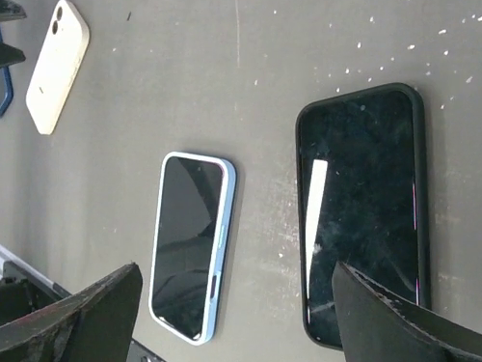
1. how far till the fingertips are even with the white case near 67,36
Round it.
35 centimetres.
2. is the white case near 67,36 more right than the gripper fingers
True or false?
False.
